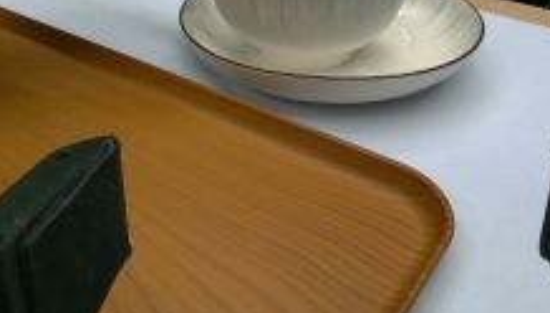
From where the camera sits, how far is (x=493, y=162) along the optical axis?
0.795 ft

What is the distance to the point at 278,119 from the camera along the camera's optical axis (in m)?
0.245

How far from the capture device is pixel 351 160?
0.750 feet

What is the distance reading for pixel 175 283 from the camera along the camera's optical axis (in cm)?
18.6

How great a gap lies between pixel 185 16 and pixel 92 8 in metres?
0.103

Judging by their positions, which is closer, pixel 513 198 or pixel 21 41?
pixel 513 198

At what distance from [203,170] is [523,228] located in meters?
0.131

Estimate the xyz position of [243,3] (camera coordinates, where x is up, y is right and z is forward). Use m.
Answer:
(0.075, -0.015, 0.268)

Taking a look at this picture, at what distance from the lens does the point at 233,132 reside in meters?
0.254

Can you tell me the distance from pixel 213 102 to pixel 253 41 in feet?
0.142

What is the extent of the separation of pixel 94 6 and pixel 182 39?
0.081 metres

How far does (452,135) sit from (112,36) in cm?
21.3

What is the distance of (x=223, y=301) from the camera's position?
0.181 m

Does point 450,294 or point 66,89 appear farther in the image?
point 66,89

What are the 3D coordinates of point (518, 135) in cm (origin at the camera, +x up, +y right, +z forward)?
(1.0, 11.6, 25.8)

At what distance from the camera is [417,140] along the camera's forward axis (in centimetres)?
25.4

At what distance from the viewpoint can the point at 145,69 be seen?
0.932 ft

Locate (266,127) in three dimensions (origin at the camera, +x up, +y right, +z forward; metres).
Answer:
(0.013, -0.004, 0.249)

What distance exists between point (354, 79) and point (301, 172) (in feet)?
0.176

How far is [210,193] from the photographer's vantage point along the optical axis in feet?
0.729

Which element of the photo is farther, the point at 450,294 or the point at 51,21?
the point at 51,21
